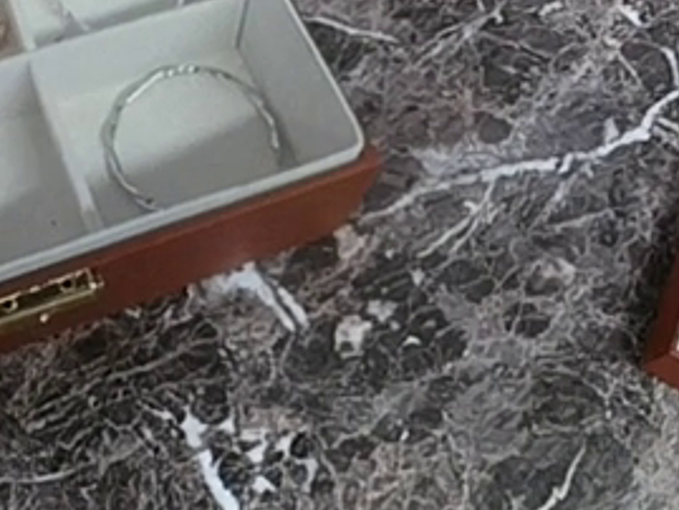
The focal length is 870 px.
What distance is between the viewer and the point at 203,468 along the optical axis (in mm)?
283

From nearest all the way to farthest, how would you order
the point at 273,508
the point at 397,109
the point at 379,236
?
the point at 273,508
the point at 379,236
the point at 397,109

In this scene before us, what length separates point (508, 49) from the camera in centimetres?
37.8

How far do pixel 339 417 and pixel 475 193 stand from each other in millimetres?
108

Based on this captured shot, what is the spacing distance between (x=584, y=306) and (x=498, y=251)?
0.137 ft

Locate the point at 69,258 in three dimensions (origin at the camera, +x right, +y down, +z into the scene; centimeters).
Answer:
(-7.7, 0.2, 24.1)

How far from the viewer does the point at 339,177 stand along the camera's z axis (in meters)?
0.270

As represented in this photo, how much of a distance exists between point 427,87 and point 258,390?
14.8 cm

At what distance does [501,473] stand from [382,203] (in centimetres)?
11.2

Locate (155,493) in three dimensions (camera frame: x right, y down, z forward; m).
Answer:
(-0.060, 0.080, 0.277)

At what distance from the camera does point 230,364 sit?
0.298 meters

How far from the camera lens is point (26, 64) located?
0.280 metres

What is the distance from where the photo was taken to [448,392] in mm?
313

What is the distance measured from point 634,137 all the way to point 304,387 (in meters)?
0.191

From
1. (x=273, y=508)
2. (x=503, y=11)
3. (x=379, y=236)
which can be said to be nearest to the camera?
(x=273, y=508)

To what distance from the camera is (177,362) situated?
295 millimetres

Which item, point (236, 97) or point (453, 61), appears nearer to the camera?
point (236, 97)

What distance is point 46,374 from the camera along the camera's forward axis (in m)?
0.282

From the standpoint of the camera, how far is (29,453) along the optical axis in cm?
27.1

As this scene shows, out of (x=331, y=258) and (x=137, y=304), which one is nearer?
(x=137, y=304)

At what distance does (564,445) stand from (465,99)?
0.489 feet

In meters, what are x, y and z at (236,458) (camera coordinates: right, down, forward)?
(-0.034, 0.069, 0.287)

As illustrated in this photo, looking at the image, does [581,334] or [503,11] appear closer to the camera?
[581,334]
